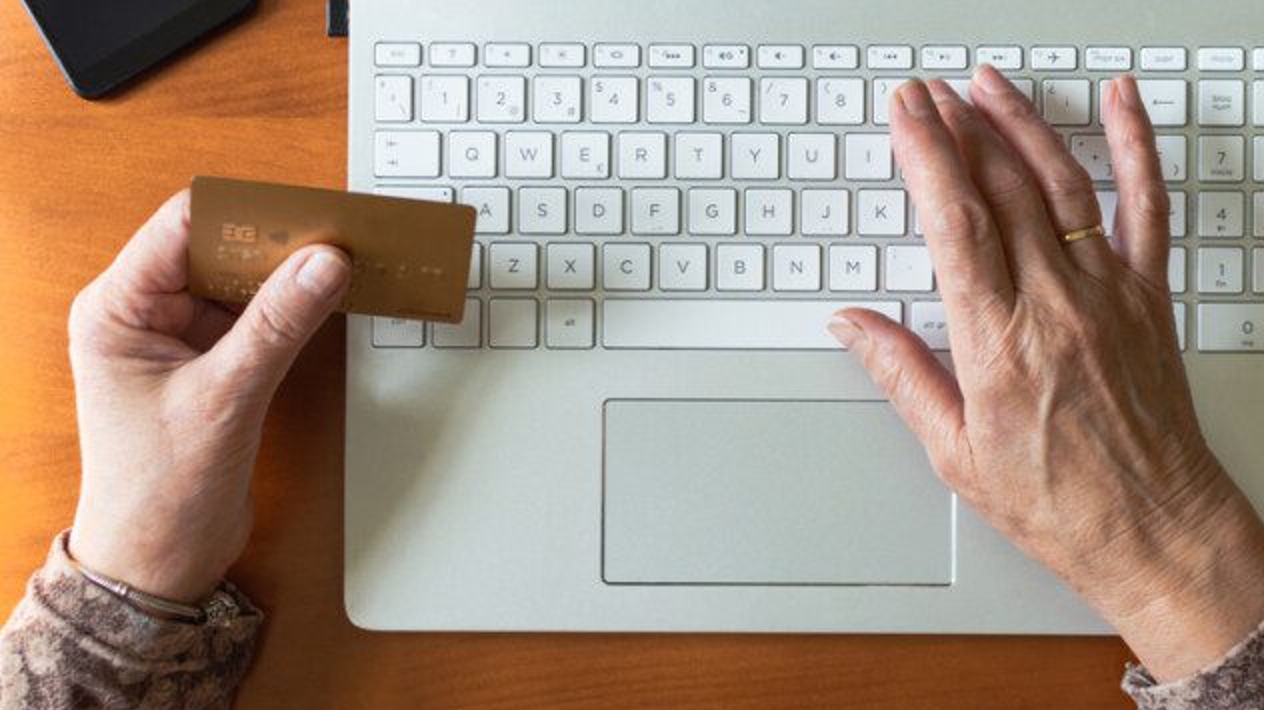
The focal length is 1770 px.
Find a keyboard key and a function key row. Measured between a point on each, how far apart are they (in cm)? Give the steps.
Keyboard key: at (727, 325), depth ~ 57.3 cm
Function key row: at (881, 57), depth ~ 58.0 cm
Offset in the image plane ~ 10.1 cm
Depth offset = 58.0 - 57.3 = 0.7 cm
Straight-line distance = sqrt(offset in the image plane**2 + depth offset**2) = sqrt(10.1**2 + 0.7**2) = 10.1 cm
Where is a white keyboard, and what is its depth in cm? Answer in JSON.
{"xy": [837, 217], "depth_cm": 57.4}
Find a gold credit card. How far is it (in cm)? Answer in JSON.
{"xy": [347, 221], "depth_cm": 54.9}
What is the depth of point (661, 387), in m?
0.573
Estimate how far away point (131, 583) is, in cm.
56.2
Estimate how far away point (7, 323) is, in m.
0.602
